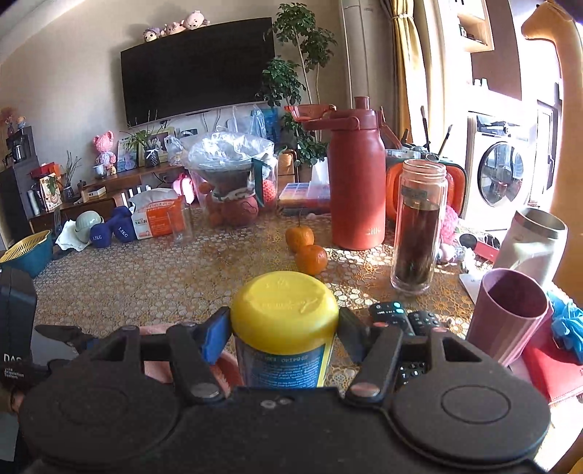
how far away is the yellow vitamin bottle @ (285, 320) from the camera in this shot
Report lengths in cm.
11.1 cm
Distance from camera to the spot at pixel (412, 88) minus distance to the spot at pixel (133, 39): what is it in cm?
-25.2 cm
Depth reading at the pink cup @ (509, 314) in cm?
16.0 cm
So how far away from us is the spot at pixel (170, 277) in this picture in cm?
44.8 cm
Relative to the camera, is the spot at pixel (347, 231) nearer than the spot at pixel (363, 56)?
Yes
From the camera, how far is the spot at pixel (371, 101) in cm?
144.8 cm
